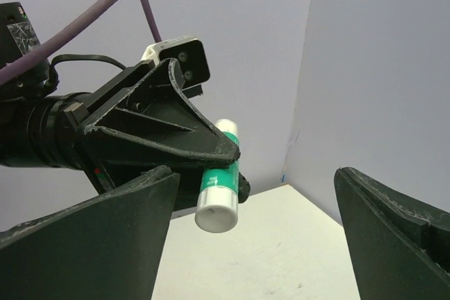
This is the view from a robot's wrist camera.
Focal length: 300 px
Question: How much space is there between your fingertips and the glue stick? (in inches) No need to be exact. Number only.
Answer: 1

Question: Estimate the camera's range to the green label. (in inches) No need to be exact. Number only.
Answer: 6

